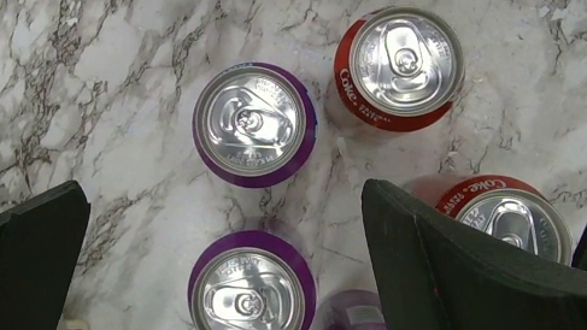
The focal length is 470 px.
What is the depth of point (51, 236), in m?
0.125
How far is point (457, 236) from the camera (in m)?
0.094
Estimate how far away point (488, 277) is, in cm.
7.3
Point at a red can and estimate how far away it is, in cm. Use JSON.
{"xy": [399, 63], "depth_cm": 22.5}
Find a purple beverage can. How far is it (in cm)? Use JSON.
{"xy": [251, 282], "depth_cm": 22.4}
